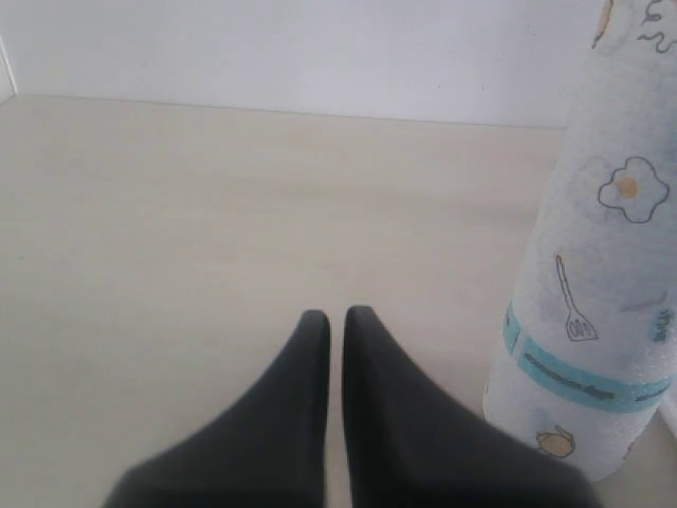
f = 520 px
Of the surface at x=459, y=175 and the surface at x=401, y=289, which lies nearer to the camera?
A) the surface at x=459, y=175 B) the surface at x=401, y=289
B
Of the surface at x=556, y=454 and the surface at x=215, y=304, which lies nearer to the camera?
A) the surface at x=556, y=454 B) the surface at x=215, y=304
A
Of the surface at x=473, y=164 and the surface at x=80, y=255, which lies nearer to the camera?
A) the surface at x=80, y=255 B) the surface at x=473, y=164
A
